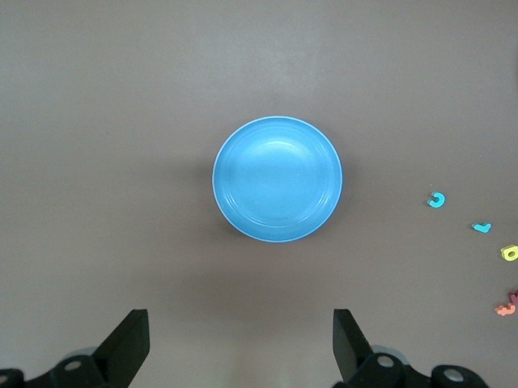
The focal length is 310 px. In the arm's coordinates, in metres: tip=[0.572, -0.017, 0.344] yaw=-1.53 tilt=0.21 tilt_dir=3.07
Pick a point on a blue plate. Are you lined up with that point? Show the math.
Blue plate: pixel (278, 171)
Where the gripper would land: (259, 172)
Gap right in the picture ~ 0.029 m
Gap up in the picture ~ 0.001 m
Picture right, in the arm's axes = (cos(yaw), sin(yaw)) = (cos(-1.53), sin(-1.53)) = (0.041, -0.999)
Picture up, in the arm's axes = (-sin(yaw), cos(yaw)) = (0.999, 0.041)
Move = gap right * picture right + gap up * picture up = 0.029 * (0.041, -0.999) + 0.001 * (0.999, 0.041) = (0.002, -0.029) m
Goal = tip + move = (0.572, -0.017) + (0.002, -0.029) = (0.574, -0.046) m
Distance to move = sqrt(0.002**2 + (-0.029)**2) = 0.029 m
Lined up (within 0.02 m)? 0.029 >= 0.02, so no
